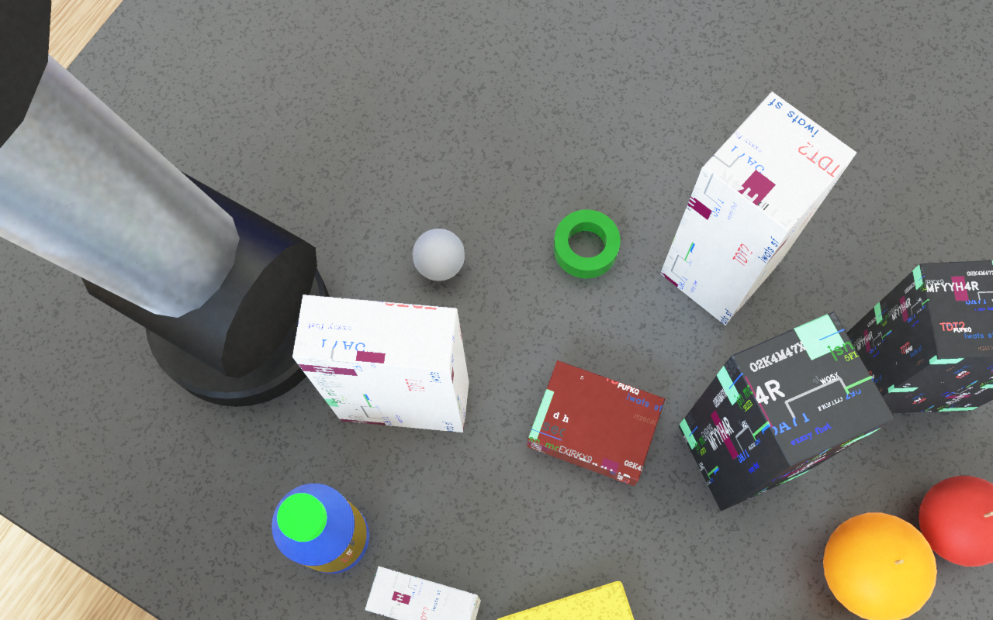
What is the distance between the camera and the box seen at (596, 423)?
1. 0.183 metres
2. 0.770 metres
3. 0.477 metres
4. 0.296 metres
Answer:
2
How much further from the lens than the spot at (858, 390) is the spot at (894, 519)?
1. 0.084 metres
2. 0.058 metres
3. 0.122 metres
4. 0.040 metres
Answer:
3
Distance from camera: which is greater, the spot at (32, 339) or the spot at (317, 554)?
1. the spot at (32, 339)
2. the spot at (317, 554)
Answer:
1
